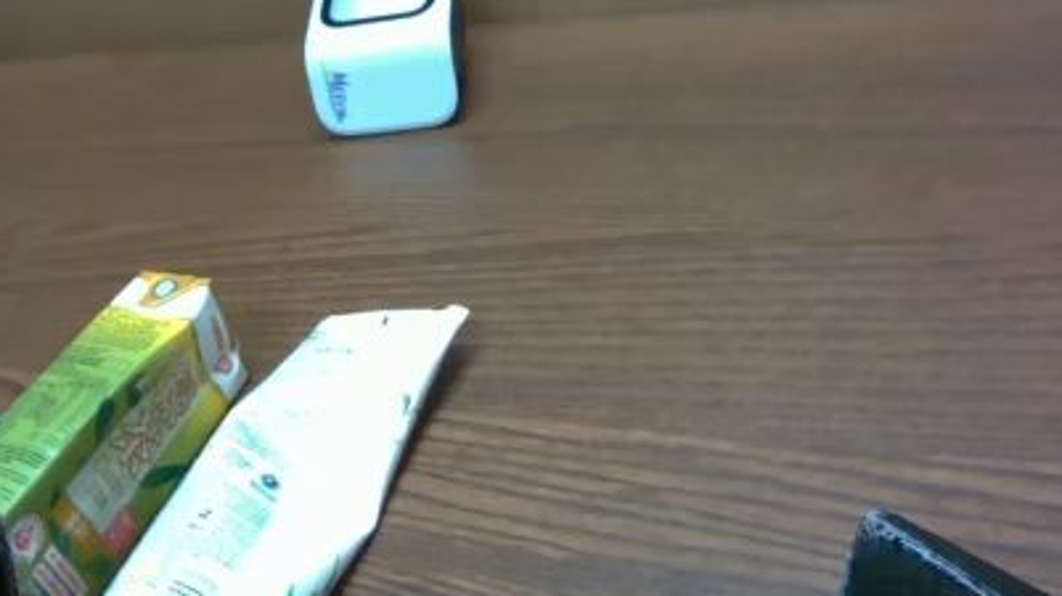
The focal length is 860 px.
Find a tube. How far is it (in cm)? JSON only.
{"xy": [263, 525], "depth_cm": 27.2}
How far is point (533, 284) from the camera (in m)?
0.390
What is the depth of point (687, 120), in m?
0.478
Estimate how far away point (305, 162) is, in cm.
52.6
